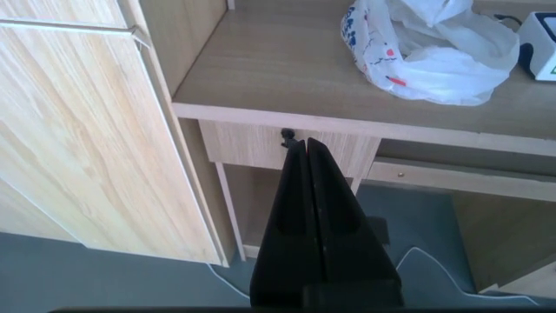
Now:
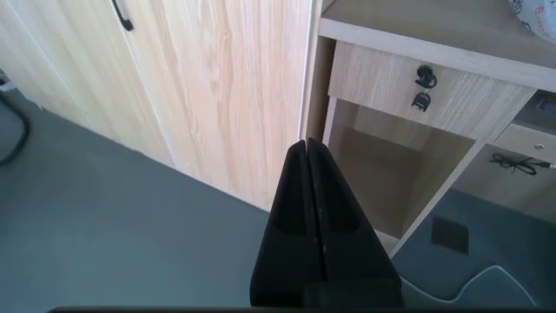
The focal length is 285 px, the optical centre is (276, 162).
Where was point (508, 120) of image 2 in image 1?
[370, 160]
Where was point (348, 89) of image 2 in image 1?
[227, 155]
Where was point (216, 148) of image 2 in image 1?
[118, 222]
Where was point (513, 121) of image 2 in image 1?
[374, 160]
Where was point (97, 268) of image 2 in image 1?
out of view
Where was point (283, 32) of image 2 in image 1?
[139, 119]
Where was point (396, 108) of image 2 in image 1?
[276, 163]
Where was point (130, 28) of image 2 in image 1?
out of view
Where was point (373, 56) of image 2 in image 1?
[236, 127]
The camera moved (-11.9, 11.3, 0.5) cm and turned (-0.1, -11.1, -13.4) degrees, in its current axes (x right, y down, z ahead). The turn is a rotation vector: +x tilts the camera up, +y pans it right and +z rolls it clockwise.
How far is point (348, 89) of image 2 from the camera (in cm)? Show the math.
Same point in image 1: (227, 155)
Lens distortion: small
Corrected for the turn = (227, 155) rotated by (0.1, 11.1, 13.4) degrees = (285, 150)
Parallax in x = 285 - 348 = -63 px
Pixels from centre = 285 - 276 = 9 px
Depth = (focal length × move right - pixels from centre × move ahead) / parallax = (285 × (-11.9) - 9 × 0.5) / (-63) = (-3391.5 - 4.5) / (-63) = -3396 / (-63) = 53.9 cm
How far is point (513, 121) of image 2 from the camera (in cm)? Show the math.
Same point in image 1: (374, 160)
Lens distortion: small
Corrected for the turn = (374, 160) rotated by (0.1, 11.1, 13.4) degrees = (438, 191)
Parallax in x = 438 - 513 = -75 px
Pixels from centre = 438 - 276 = 162 px
Depth = (focal length × move right - pixels from centre × move ahead) / parallax = (285 × (-11.9) - 162 × 0.5) / (-75) = (-3391.5 - 81) / (-75) = -3472.5 / (-75) = 46.3 cm
